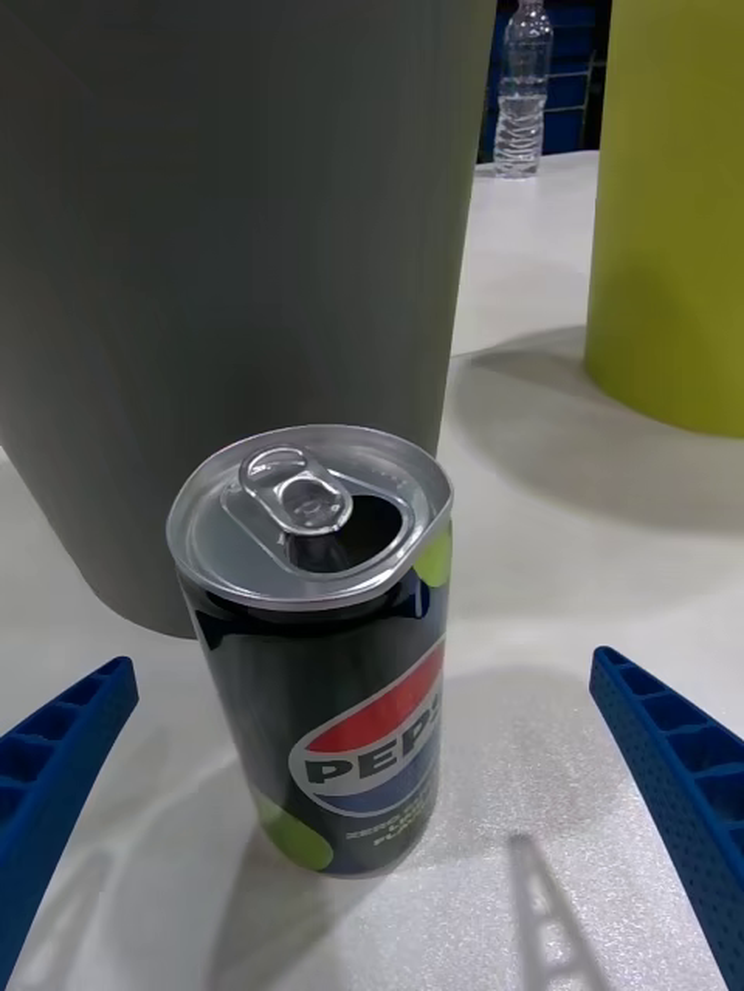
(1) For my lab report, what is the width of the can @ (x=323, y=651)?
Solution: 4.7 centimetres
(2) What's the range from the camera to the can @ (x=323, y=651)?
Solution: 10.1 centimetres
